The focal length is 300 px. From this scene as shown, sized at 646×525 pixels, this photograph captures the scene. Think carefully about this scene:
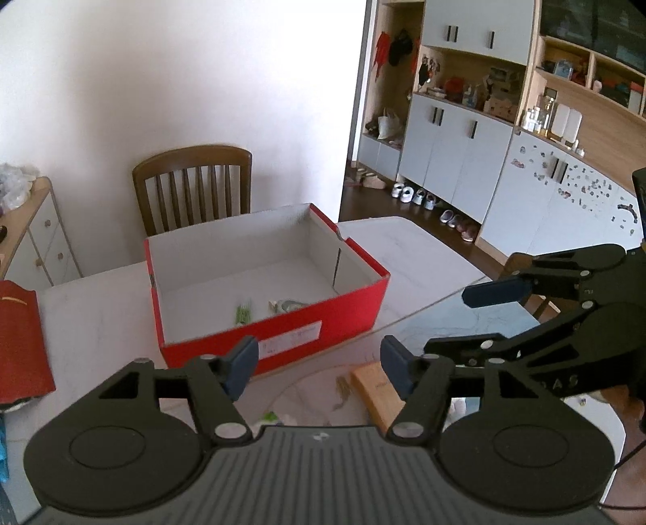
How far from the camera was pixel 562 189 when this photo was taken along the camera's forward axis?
138.5 cm

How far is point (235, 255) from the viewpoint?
0.48 meters

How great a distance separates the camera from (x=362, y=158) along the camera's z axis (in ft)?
9.92

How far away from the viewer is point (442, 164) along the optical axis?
2191mm

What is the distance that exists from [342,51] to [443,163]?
148.4cm

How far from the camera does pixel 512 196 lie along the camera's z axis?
172.8cm

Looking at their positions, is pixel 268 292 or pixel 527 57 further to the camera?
pixel 527 57

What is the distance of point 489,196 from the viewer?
1.91 meters

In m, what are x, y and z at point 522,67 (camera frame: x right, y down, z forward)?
(1.400, -1.384, 1.364)

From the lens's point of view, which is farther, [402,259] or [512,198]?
[512,198]

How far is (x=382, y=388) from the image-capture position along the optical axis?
0.33 m

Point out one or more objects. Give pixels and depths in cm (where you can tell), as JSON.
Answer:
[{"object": "red shoebox", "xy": [323, 334], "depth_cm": 36.9}, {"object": "wooden chair", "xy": [194, 185], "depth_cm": 106.5}, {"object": "grey correction-tape roller", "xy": [288, 304]}, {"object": "wooden block", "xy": [378, 393], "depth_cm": 32.4}, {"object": "green tube", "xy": [243, 313], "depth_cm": 41.6}]

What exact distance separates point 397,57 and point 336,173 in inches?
79.37

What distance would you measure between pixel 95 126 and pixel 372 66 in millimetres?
2668

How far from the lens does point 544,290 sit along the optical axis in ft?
0.56

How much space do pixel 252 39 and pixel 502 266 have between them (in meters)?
2.08

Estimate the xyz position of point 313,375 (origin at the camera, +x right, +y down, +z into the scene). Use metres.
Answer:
(-0.006, 0.136, 0.367)

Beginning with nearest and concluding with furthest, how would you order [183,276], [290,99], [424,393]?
1. [424,393]
2. [183,276]
3. [290,99]
